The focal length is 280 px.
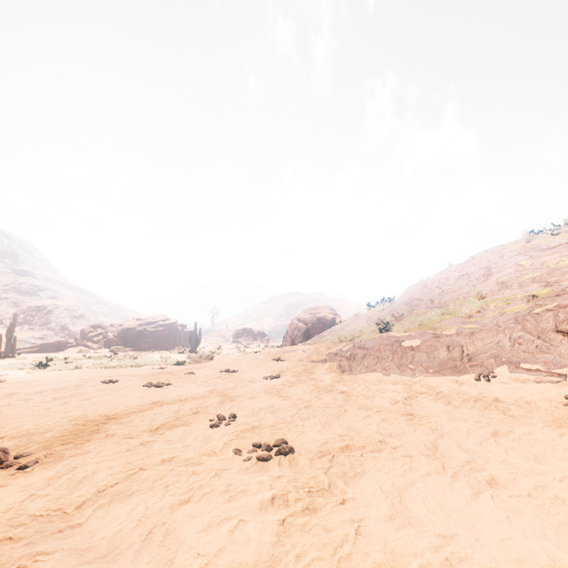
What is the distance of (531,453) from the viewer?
119 inches

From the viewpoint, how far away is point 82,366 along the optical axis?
1469 centimetres

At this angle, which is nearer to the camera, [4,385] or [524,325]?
[524,325]

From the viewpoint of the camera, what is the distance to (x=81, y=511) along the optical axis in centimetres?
216

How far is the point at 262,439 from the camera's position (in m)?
3.65

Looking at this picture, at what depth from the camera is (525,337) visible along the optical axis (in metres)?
6.29

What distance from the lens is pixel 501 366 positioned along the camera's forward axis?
6.09m

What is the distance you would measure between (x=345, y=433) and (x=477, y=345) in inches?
199

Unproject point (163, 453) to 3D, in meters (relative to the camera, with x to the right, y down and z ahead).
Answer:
(-1.37, 1.93, 3.23)

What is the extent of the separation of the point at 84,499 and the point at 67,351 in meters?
38.4

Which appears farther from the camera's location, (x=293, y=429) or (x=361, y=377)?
(x=361, y=377)

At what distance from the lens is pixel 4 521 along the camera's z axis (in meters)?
2.02

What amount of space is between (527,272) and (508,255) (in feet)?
8.71

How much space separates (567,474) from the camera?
2.57 metres

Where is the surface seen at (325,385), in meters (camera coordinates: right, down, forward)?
(1.03, 2.54, 7.11)

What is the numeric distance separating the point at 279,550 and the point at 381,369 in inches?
276

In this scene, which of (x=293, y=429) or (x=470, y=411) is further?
(x=470, y=411)

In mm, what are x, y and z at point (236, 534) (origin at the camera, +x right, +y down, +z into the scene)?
(-314, 1657, 1877)

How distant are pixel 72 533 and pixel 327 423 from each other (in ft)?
10.3

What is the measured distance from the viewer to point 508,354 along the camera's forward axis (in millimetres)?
6266

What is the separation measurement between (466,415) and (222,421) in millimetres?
3749

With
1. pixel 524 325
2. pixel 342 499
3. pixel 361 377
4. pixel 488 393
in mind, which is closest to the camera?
pixel 342 499

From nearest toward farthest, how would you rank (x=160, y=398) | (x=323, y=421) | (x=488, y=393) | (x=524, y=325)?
(x=323, y=421) < (x=488, y=393) < (x=160, y=398) < (x=524, y=325)
